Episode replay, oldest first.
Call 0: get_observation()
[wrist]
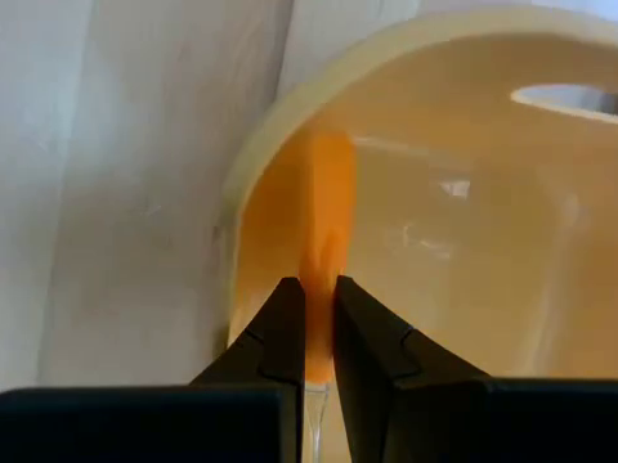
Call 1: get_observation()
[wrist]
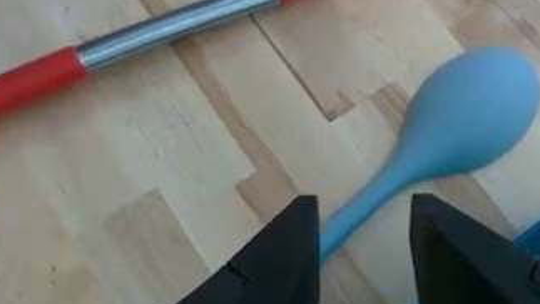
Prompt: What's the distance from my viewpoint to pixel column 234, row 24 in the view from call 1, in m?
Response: 0.293

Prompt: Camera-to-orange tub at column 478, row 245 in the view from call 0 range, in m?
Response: 0.146

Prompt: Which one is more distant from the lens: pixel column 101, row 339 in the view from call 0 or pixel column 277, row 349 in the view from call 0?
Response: pixel column 101, row 339 in the view from call 0

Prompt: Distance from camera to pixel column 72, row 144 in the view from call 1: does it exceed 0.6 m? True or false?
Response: false

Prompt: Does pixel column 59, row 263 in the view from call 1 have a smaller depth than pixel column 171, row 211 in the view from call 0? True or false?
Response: false

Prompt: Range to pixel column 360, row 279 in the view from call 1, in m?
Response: 0.253

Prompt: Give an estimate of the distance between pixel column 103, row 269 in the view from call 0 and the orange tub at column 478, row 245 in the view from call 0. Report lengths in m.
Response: 0.121

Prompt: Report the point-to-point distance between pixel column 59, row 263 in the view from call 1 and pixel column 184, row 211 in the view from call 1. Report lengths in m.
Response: 0.059

